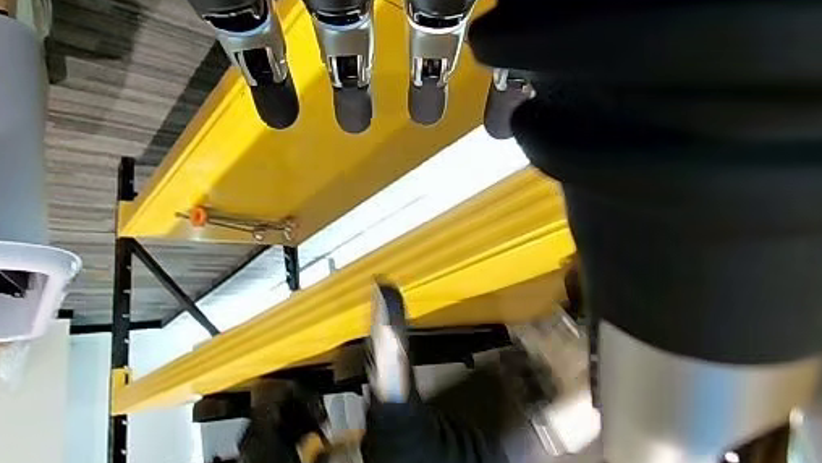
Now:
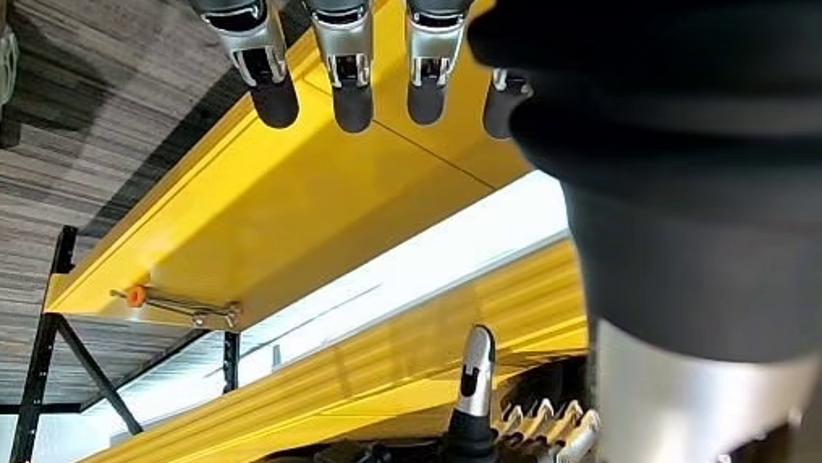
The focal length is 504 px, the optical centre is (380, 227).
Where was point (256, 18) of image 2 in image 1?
on the gripper
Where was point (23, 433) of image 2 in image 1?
[118, 342]
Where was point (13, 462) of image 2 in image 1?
[114, 367]
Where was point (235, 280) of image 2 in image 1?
[287, 196]
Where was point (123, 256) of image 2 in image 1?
[180, 180]
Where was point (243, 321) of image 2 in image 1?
[299, 235]
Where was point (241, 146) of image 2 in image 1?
hidden
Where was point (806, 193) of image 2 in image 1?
on the gripper
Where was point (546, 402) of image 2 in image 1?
hidden
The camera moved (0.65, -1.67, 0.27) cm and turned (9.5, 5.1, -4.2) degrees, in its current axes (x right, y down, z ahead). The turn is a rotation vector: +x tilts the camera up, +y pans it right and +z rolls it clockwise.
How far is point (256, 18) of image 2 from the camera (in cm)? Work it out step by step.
Match in image 1: it moves with the camera, so can't triangulate
Depth ≈ 12.2 cm
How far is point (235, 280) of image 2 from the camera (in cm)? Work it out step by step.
Match in image 1: (287, 196)
Lens distortion: small
Corrected for the turn = (287, 196) rotated by (-9.5, -5.1, 4.2) degrees = (239, 271)
Parallax in y = 271 - 280 = -9 px, too small to triangulate
Depth ≈ 94.3 cm
